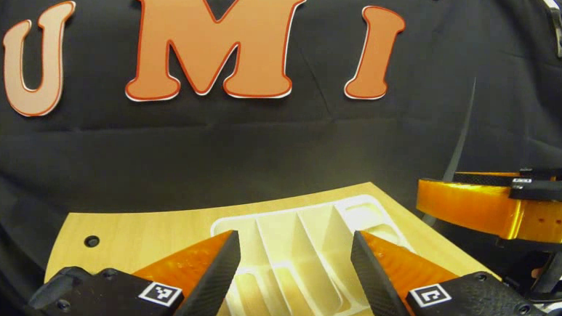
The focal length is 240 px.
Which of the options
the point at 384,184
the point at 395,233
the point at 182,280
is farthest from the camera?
the point at 384,184

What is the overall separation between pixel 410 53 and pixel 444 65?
21.7 cm

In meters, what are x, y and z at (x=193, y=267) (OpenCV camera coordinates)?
(-0.044, 0.062, 0.098)

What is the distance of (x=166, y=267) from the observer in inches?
3.68

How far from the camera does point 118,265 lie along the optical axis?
43.9 centimetres

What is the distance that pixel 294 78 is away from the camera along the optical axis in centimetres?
51.6

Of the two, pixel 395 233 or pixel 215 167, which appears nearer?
pixel 395 233

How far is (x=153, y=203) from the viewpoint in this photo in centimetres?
63.1

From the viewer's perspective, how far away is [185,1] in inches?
12.95

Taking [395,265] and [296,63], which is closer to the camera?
[395,265]

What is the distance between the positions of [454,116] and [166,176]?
112.7cm

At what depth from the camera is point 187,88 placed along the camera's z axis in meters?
0.45

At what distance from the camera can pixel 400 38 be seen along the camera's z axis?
1.700 ft

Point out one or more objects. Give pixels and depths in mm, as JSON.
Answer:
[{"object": "rack", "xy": [292, 257], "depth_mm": 499}, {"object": "counter", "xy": [132, 235], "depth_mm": 554}, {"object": "black wall", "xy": [263, 141], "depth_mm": 608}]

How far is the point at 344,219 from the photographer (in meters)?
0.45

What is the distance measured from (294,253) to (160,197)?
42.7 centimetres

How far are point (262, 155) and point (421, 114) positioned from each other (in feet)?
1.92

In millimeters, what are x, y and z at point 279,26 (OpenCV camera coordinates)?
(-6, -316, 422)
